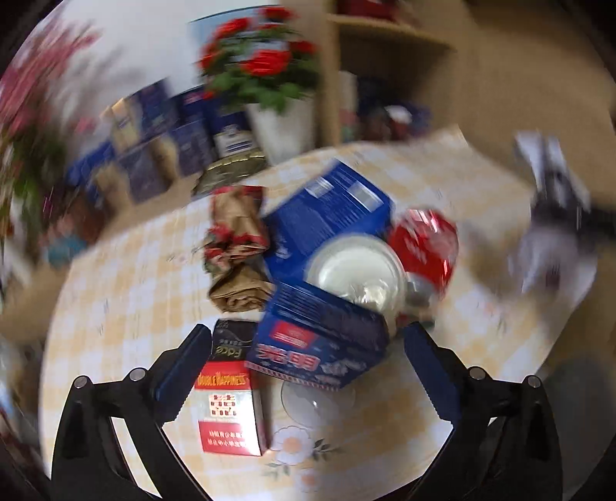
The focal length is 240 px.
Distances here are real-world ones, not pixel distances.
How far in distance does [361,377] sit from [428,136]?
807mm

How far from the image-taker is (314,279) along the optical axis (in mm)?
224

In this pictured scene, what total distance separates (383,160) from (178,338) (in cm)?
52.9

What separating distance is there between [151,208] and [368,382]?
0.652 metres

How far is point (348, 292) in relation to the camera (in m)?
0.216

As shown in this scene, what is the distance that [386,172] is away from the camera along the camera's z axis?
0.461m

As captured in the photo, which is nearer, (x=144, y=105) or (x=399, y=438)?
(x=399, y=438)

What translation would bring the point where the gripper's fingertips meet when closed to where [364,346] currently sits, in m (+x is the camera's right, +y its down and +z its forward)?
(0.036, 0.021, 0.007)

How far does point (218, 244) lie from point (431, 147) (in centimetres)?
63.0

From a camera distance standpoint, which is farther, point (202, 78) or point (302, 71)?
point (202, 78)

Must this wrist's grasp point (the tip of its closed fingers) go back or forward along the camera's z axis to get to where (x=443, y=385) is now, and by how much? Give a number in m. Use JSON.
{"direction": "back", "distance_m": 0.065}

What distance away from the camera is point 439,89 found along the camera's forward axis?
0.534 m

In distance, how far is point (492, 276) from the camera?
0.827ft

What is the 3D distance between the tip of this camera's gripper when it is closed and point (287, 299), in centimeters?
1.9

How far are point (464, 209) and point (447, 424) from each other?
352 mm

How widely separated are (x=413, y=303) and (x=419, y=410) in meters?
0.106

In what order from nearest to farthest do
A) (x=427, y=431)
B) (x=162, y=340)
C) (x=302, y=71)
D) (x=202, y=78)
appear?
1. (x=427, y=431)
2. (x=162, y=340)
3. (x=302, y=71)
4. (x=202, y=78)

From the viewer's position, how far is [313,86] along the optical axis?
0.453m

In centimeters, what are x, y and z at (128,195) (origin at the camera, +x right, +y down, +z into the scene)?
(-53.9, -18.4, 55.5)

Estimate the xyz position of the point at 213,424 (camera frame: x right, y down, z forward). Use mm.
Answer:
(-78, 141, 151)

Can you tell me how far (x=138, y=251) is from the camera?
0.370m

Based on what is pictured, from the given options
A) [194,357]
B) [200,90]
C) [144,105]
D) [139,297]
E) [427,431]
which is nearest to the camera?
[194,357]

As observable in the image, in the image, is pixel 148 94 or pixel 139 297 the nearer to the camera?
pixel 139 297

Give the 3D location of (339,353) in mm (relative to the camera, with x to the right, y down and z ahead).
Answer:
(21, 62, 141)

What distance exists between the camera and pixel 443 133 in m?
0.596

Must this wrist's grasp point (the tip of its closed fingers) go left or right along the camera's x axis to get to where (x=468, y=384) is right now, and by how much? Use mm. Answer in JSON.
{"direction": "right", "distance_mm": 56}

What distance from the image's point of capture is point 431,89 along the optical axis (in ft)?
1.840
